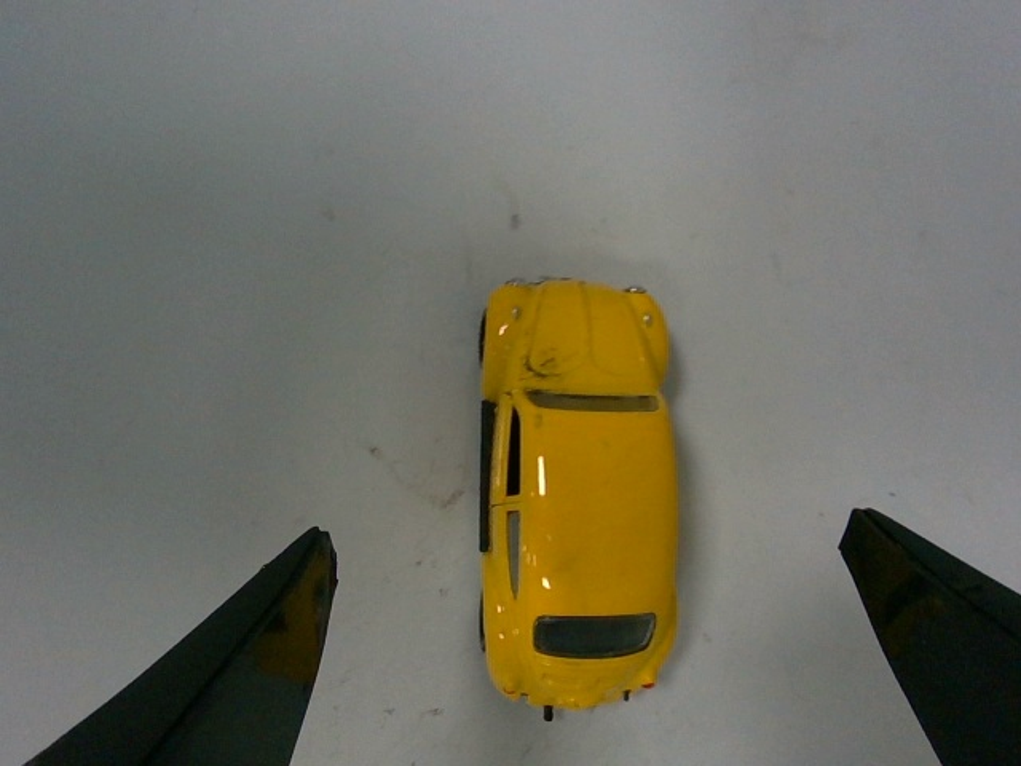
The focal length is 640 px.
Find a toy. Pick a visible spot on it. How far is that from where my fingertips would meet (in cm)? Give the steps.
Where the fingertips would meet: pixel (561, 533), depth ~ 10.0 cm
Toy: pixel (579, 469), depth ~ 13.5 cm
Ahead = object depth - fingertip depth = 13.5 - 10.0 = 3.5 cm
Right of the fingertips ~ 0.7 cm
Down from the fingertips ~ -0.6 cm
Distance = sqrt(ahead**2 + right**2 + down**2) = sqrt(3.5**2 + 0.7**2 + (-0.6)**2) = 3.6 cm
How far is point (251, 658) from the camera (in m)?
0.08
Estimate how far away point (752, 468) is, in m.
0.17
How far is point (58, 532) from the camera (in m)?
0.15
